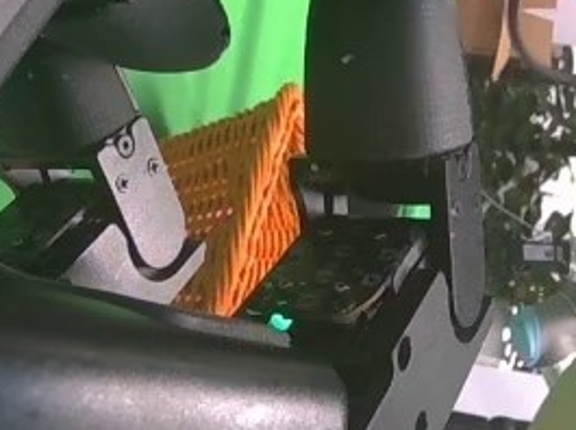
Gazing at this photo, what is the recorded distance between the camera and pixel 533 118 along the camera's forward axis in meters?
4.639

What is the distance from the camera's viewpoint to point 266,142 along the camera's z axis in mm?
405

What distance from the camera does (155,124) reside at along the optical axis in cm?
50.9

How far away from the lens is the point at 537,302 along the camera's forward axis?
164.8 centimetres

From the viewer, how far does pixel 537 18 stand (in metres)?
2.578
